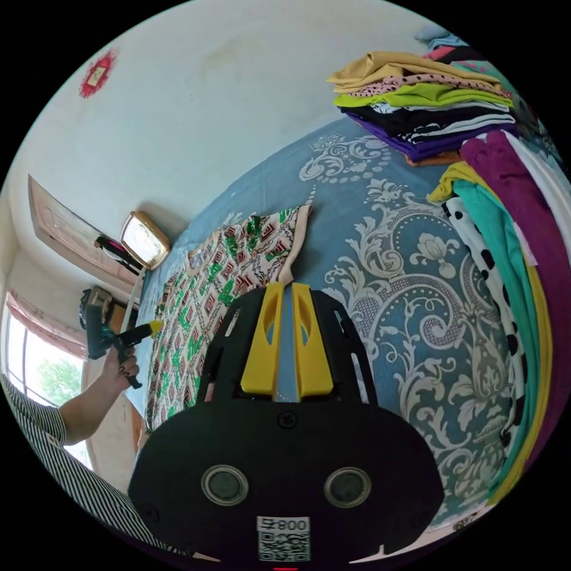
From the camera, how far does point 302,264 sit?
31.8 cm

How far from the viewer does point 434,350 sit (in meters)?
0.143

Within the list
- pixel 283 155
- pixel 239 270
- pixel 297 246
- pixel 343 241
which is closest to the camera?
pixel 343 241

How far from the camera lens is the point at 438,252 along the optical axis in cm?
17.9

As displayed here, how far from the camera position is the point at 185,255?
33.06 inches

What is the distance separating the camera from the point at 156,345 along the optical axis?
2.005ft

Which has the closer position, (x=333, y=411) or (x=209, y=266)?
(x=333, y=411)

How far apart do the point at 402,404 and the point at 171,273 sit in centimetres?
113.5

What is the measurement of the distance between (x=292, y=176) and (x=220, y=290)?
434mm

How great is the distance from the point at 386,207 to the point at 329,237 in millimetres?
121

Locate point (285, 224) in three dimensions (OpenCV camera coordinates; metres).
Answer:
(0.000, -0.145, 0.388)

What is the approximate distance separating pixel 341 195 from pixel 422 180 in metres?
0.180

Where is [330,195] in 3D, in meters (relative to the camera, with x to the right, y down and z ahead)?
(0.106, -0.212, 0.359)

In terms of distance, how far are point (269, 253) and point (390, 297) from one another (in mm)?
257

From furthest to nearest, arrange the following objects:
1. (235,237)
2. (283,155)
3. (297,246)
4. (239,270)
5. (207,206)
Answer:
(207,206) > (283,155) > (235,237) > (239,270) > (297,246)

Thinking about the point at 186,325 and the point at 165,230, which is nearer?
the point at 186,325

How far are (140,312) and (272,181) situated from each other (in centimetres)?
146.0

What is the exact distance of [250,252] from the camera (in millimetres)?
425

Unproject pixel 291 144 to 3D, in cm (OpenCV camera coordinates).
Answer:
(2.7, -69.5, 67.2)

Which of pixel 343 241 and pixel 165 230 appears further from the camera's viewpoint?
pixel 165 230

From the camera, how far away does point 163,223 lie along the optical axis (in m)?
1.084

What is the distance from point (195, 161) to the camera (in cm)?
72.8

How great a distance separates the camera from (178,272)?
2.547ft
